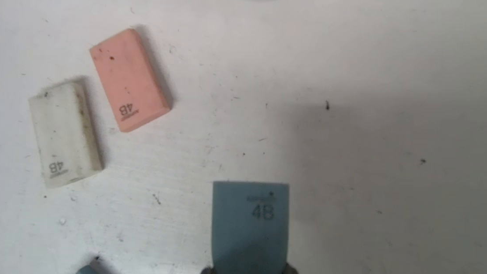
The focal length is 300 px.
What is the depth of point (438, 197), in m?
0.142
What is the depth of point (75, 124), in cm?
14.6
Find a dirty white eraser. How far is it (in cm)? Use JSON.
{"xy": [66, 143], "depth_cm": 14.5}
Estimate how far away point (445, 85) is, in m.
0.149
